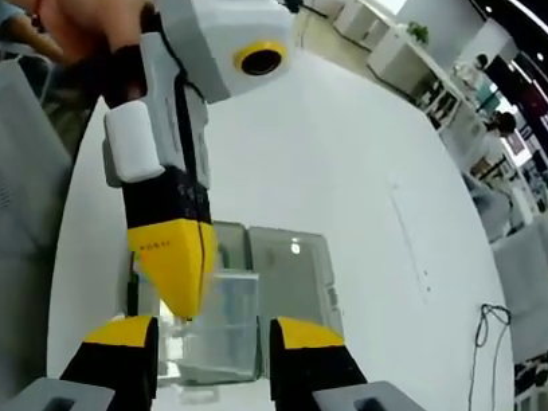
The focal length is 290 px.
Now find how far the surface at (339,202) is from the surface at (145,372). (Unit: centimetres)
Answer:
43.5 cm
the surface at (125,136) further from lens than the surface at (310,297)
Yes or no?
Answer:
no
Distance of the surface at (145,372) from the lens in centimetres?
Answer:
Looks like 6.5 cm.
